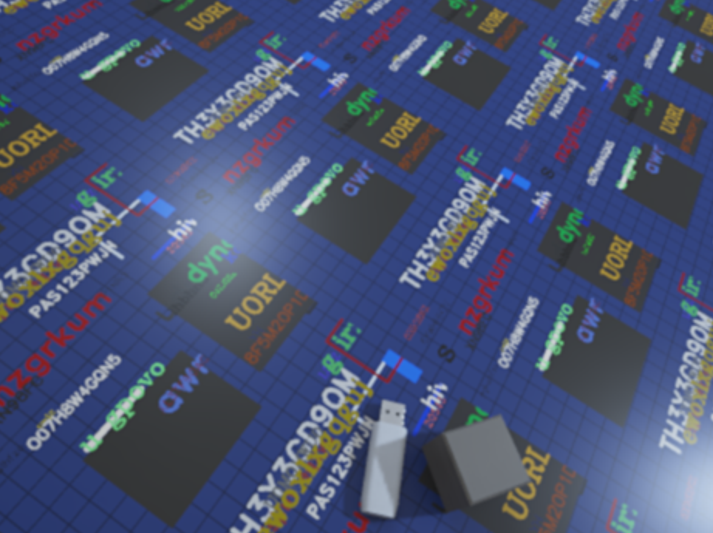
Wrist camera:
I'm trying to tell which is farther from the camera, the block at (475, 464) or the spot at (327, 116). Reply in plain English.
Checking the block at (475, 464) against the spot at (327, 116), the farther from the camera turns out to be the spot at (327, 116).
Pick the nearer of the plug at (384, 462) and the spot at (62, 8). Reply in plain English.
Looking at the plug at (384, 462) and the spot at (62, 8), what sits nearer the lens is the plug at (384, 462).
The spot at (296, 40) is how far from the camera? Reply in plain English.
The estimated depth of the spot at (296, 40) from the camera is 16.2 in.
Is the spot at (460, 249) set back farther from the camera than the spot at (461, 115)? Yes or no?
no
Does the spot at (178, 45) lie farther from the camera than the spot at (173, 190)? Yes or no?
yes
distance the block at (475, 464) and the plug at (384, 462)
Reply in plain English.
The estimated distance from the plug at (384, 462) to the block at (475, 464) is 1.7 in.
